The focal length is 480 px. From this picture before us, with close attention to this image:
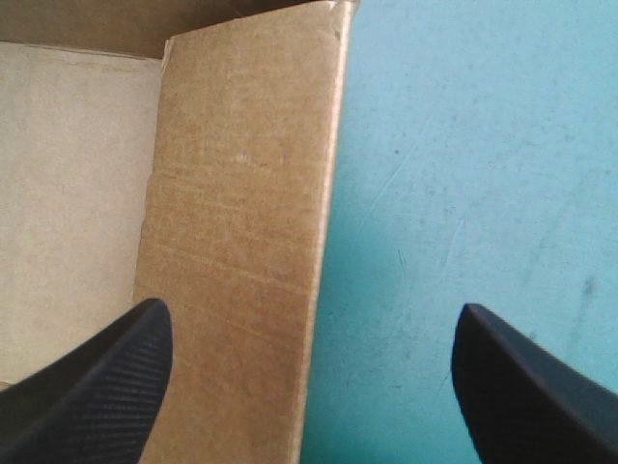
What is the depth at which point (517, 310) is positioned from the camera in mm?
246

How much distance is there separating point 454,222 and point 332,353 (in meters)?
0.09

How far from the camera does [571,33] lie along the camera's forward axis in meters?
0.24

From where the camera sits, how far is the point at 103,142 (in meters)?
0.25

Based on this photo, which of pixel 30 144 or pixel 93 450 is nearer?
pixel 93 450

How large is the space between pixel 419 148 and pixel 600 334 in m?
0.13

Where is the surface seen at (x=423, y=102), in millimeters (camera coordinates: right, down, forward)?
(59, -55, 246)

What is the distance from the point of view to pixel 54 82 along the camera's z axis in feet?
0.81

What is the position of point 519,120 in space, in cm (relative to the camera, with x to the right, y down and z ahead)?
(10.8, -4.5, 24.5)

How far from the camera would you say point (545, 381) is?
8.4cm

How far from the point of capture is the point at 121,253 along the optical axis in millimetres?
248

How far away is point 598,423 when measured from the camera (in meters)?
0.07

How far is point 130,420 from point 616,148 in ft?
0.83

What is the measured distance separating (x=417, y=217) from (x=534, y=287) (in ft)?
0.23

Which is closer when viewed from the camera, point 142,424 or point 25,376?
point 142,424

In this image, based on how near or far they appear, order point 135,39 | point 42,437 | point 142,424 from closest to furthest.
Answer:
point 42,437, point 142,424, point 135,39

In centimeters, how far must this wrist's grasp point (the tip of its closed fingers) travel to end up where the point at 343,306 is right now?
12.9

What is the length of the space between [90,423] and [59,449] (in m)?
0.01

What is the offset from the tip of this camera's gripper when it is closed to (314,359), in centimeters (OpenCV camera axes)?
(0.2, 4.6, 12.7)

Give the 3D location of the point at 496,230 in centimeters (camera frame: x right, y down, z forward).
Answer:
(9.7, 1.1, 24.6)

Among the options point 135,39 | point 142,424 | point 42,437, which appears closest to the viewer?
point 42,437

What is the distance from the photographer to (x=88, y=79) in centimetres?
24.7

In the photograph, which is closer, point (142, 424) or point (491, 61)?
point (142, 424)

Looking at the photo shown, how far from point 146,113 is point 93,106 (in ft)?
0.09

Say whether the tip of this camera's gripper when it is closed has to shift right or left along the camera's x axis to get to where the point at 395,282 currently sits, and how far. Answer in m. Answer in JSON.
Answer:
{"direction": "right", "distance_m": 0.044}

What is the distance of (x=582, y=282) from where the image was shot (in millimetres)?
245

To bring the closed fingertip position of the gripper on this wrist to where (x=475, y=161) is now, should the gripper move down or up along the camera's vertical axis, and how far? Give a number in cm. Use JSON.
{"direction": "up", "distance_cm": 5.7}
